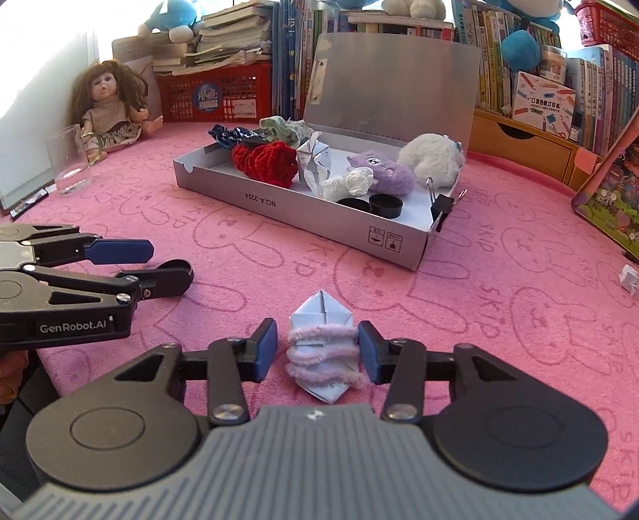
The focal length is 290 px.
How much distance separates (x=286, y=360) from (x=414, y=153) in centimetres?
29.1

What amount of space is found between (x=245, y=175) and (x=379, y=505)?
349 mm

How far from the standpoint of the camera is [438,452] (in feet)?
0.143

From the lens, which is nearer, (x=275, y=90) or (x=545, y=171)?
(x=545, y=171)

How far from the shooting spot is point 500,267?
224mm

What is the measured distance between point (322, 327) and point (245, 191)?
180 millimetres

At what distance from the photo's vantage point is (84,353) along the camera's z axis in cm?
14.5

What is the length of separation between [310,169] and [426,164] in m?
0.136

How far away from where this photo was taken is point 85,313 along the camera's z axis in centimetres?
10.0

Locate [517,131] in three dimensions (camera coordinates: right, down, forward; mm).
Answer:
(353, -215, 402)

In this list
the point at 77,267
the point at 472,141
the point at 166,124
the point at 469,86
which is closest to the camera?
the point at 77,267

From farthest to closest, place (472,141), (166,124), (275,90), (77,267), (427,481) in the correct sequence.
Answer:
(166,124)
(275,90)
(472,141)
(77,267)
(427,481)

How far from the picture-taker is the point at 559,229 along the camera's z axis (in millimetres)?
282

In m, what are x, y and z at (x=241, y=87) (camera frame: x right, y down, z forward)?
(-0.166, -0.369, 0.572)

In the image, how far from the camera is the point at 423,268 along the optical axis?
0.728ft

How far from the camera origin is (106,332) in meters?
0.111

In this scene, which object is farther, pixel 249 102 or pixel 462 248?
pixel 249 102

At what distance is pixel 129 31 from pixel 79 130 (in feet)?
1.486

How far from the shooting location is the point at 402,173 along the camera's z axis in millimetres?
291

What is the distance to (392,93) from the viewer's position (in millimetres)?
461

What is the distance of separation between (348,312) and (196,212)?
0.213 m

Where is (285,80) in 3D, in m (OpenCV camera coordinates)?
(-0.064, -0.362, 0.545)

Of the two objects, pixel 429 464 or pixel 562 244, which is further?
pixel 562 244
